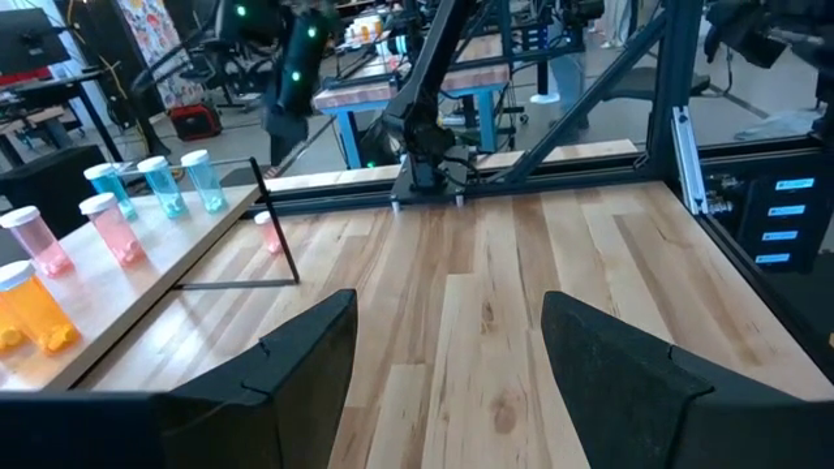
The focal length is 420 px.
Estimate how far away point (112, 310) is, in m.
0.317
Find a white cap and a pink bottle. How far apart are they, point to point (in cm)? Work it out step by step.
White cap: pixel (28, 215), depth ≈ 36.3 cm
Pink bottle: pixel (99, 207), depth ≈ 35.7 cm
Difference in the image plane ≈ 6.7 cm
Depth difference = 36.3 - 35.7 = 0.6 cm
Total distance = √(difference in the image plane² + depth difference²) = √(6.7² + 0.6²) = 6.7 cm
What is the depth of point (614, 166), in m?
0.668
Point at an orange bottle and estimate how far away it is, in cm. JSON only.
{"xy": [28, 300], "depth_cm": 27.1}
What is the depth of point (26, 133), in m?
2.982
